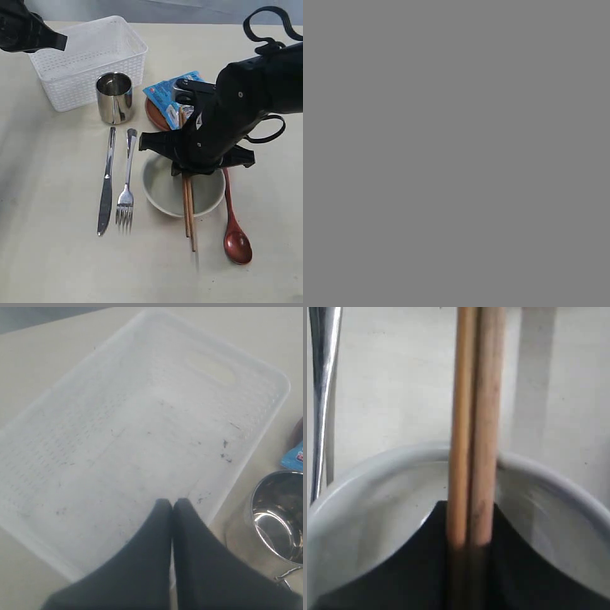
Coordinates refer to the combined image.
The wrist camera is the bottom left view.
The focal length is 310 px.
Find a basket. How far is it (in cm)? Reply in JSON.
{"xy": [271, 376], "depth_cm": 26.4}
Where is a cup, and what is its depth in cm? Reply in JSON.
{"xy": [296, 519], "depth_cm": 26.2}
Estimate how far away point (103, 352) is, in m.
0.256
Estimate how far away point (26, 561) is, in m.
0.258
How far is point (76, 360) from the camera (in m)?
0.359
